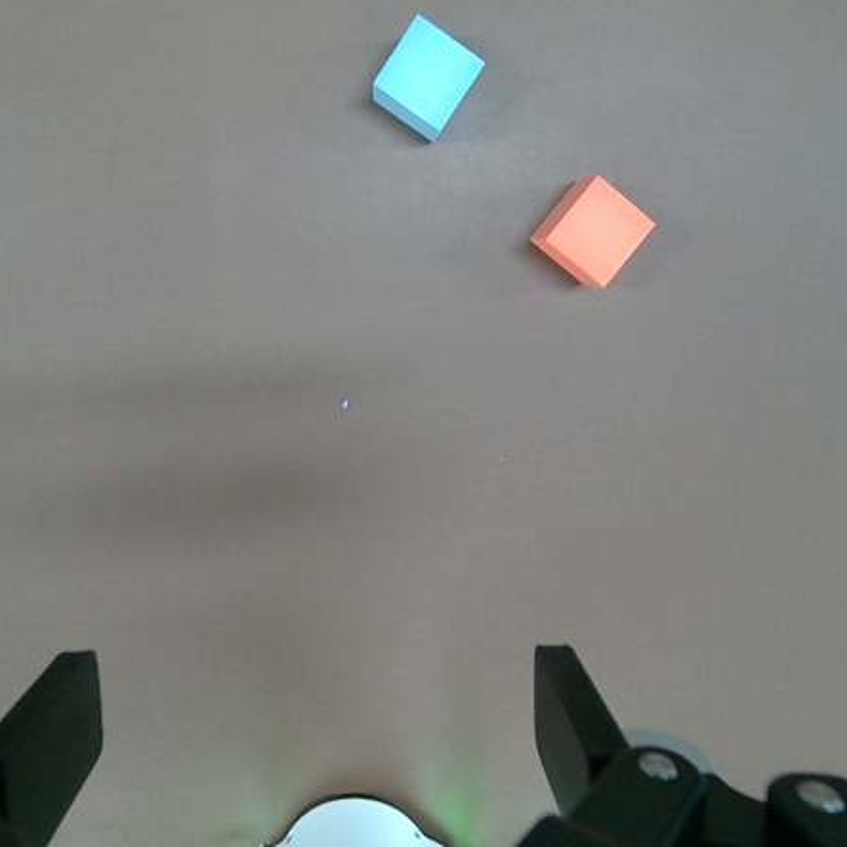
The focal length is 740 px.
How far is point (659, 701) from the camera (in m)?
0.697
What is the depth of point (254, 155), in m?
0.605
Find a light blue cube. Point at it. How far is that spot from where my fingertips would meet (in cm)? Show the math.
Where the fingertips would meet: at (318, 660), depth ≈ 16.4 cm
Light blue cube: at (428, 73), depth ≈ 53.9 cm
Forward = object depth − fingertip depth = 53.9 − 16.4 = 37.5 cm
Right of the fingertips ≈ 5.6 cm
Down from the fingertips ≈ -29.3 cm
Total distance = √(forward² + right² + down²) = √(37.5² + 5.6² + (-29.3)²) = 47.9 cm
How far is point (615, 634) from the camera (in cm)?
68.4
